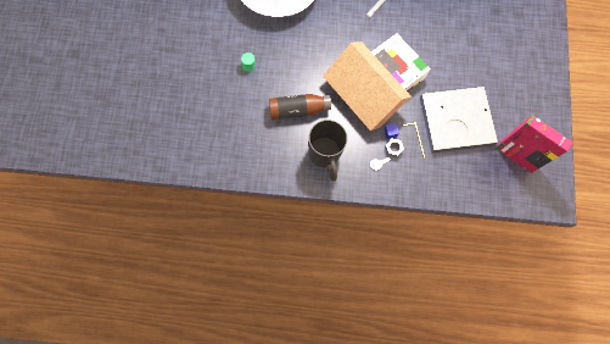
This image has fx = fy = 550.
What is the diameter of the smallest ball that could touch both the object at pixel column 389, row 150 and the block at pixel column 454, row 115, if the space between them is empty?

5.7 cm

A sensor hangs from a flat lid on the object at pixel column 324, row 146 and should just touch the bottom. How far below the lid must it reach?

8.5 cm

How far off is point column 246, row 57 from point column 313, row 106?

17.5 cm

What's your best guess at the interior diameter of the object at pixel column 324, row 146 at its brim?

6.8 cm

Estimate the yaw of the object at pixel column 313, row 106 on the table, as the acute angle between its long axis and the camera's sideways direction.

8 deg

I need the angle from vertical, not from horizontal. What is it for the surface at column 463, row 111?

90 deg

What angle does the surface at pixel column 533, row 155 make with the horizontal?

90 deg

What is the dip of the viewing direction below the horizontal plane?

74 deg

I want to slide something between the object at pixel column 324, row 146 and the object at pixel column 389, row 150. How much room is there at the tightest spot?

9.0 cm

